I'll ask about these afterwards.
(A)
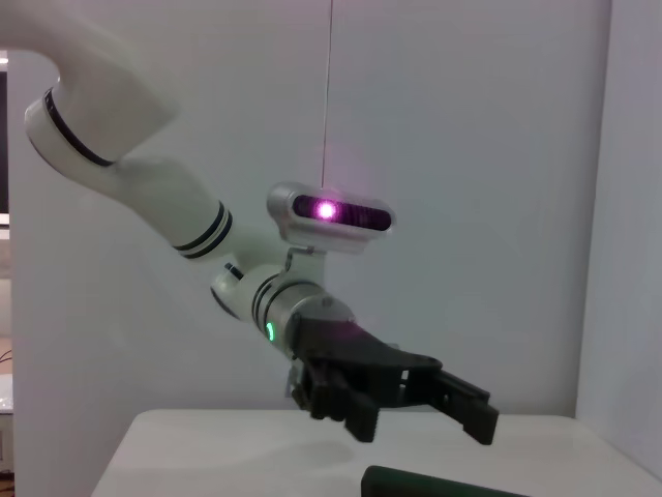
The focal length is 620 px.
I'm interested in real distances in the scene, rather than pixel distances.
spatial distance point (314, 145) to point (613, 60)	0.405 m
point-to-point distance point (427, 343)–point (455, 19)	0.431 m
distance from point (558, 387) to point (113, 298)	0.623 m
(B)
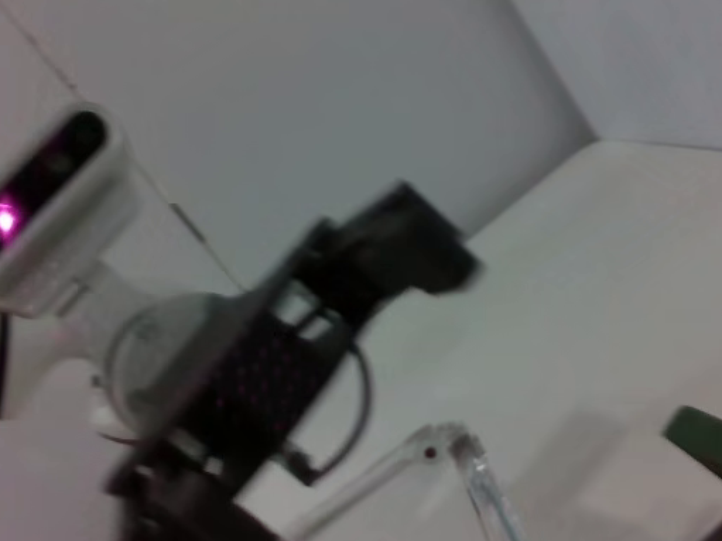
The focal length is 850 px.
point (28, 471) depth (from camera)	0.792 m
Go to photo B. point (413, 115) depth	0.822 m
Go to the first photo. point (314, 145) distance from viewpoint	0.805 m
